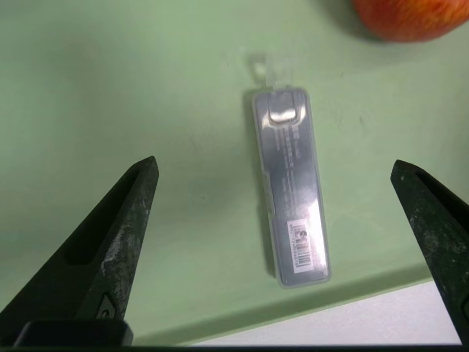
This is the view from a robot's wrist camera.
1. If you had to point to where the red apple is, would you point left or right of centre? Return JSON.
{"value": "right"}
2. Which way should a virtual pan shift the view, left or right, so that the red apple drifts toward the edge? Return JSON.
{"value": "left"}
